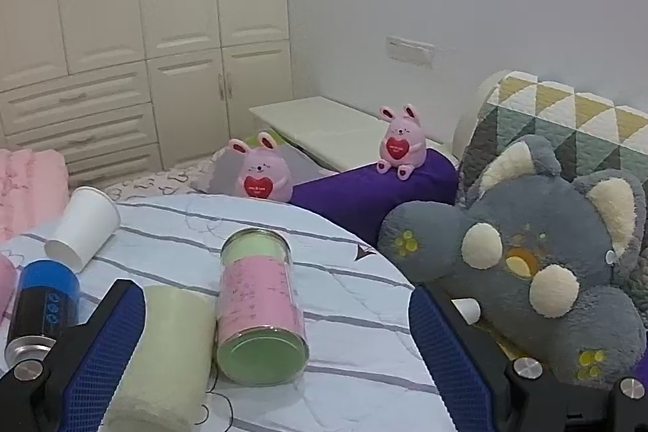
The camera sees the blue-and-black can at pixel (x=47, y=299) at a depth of 0.304m.
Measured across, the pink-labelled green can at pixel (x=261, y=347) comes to 0.059m.
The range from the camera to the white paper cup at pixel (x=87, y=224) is 0.436m.
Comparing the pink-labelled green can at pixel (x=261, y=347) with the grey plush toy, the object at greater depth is the grey plush toy.
